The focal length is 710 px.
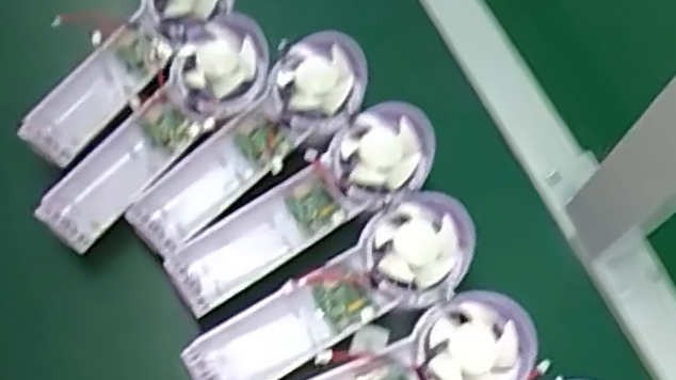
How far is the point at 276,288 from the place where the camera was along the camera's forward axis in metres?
0.41

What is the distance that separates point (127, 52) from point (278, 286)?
7.55 inches

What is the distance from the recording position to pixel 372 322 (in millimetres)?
427

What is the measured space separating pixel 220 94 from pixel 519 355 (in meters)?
0.24

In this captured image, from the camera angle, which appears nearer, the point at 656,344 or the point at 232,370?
the point at 232,370

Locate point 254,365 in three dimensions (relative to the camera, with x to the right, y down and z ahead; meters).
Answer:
(-0.048, 0.101, 0.412)

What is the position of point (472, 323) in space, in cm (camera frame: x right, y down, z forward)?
(7.3, 7.3, 38.8)

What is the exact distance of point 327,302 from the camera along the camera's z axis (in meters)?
0.41

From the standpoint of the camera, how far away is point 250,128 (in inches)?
17.78

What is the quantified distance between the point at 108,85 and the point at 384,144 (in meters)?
0.19

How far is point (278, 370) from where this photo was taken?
399 mm

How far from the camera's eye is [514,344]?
0.40 metres

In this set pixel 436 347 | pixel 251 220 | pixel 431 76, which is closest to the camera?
pixel 436 347

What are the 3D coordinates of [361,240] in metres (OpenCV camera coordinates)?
(0.014, 0.030, 0.426)

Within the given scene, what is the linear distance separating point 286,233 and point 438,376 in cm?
12.3

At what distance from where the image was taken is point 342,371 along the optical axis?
0.40 metres

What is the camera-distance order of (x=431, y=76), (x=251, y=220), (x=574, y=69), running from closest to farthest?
(x=251, y=220)
(x=574, y=69)
(x=431, y=76)

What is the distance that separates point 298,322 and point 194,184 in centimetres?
10.7

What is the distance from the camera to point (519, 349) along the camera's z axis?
0.40 metres

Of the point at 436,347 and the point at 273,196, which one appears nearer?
the point at 436,347

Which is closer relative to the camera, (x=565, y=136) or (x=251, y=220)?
(x=251, y=220)

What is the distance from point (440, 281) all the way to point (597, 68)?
20.6 centimetres

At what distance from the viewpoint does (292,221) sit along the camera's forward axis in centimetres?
43.7
